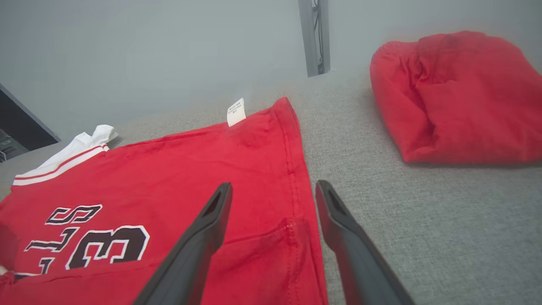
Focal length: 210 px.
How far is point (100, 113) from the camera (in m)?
0.694
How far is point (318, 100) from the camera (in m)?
0.279
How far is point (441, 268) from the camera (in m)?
0.125
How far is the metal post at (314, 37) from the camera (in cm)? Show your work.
Real size ≈ 7.1 cm
Edges: (302, 38), (329, 37)
Apparent size = √((329 - 302)² + (38 - 37)²) = 27 px
Distance = focal length × real size / apparent size = 210 × 7.1 / 27 = 55.2 cm
